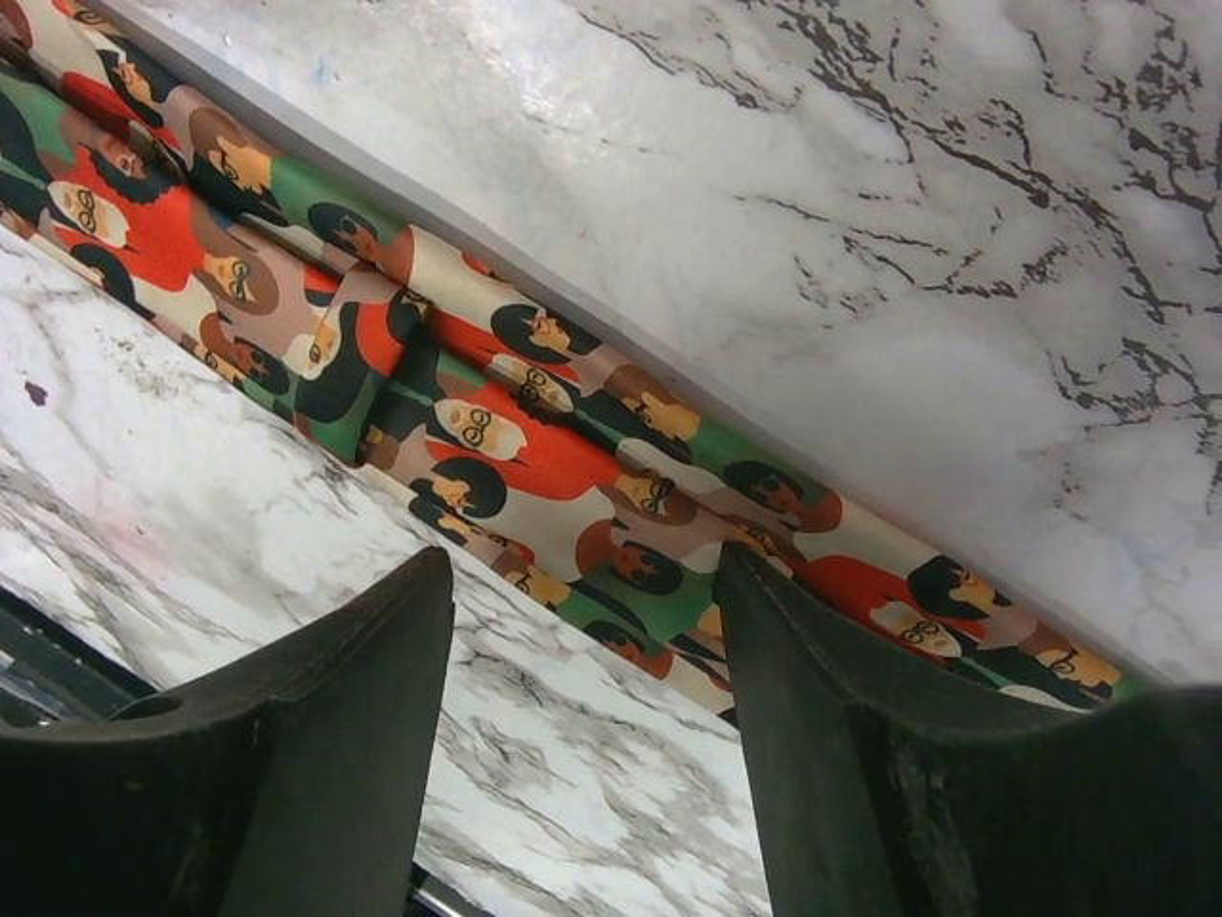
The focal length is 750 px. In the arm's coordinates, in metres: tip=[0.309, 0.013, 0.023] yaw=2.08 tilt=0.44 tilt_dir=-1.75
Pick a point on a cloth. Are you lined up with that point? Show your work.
Cloth: at (524, 438)
Going straight down, the gripper lands at: (585, 561)
Gap right in the image ≈ -0.013 m
Gap up in the image ≈ 0.024 m
Image right, in the arm's axes = (cos(yaw), sin(yaw)) = (cos(2.08), sin(2.08)) = (-0.487, 0.873)
Image up, in the arm's axes = (-sin(yaw), cos(yaw)) = (-0.873, -0.487)
Move = gap right × image right + gap up × image up = -0.013 × (-0.487, 0.873) + 0.024 × (-0.873, -0.487) = (-0.015, -0.023) m
Goal = tip + move = (0.309, 0.013) + (-0.015, -0.023) = (0.294, -0.010) m
Length of the move = √((-0.015)² + (-0.023)²) = 0.027 m
Lined up (within 0.02 m)? 0.027 ≥ 0.02, so no
